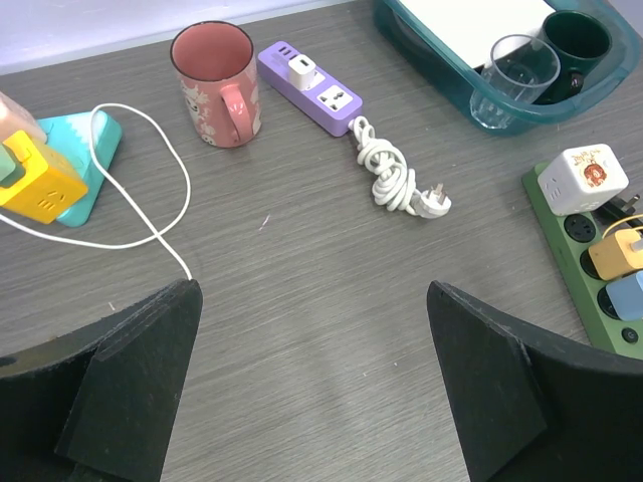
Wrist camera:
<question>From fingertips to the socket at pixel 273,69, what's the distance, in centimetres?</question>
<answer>44.3</answer>
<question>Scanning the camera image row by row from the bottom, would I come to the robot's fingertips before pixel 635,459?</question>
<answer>no</answer>
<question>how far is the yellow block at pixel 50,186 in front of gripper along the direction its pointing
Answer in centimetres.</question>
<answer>20.9</answer>
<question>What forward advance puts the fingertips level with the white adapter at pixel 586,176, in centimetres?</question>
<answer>23.0</answer>
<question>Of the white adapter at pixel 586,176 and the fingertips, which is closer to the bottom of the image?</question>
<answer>the fingertips</answer>
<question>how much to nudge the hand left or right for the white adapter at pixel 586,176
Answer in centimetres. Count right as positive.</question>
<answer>+28.0</answer>
